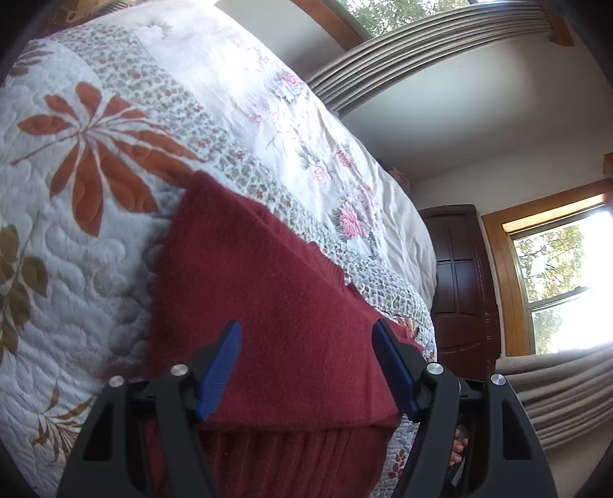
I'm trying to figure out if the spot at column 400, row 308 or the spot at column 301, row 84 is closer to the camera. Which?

The spot at column 400, row 308

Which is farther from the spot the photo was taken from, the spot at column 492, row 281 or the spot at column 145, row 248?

The spot at column 492, row 281

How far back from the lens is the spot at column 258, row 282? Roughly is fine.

18 centimetres

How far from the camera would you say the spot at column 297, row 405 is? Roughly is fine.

16 centimetres

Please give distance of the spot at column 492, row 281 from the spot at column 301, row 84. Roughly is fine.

143 centimetres

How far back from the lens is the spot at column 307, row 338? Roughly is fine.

19 centimetres

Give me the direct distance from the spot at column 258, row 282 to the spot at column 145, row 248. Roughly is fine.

9 centimetres

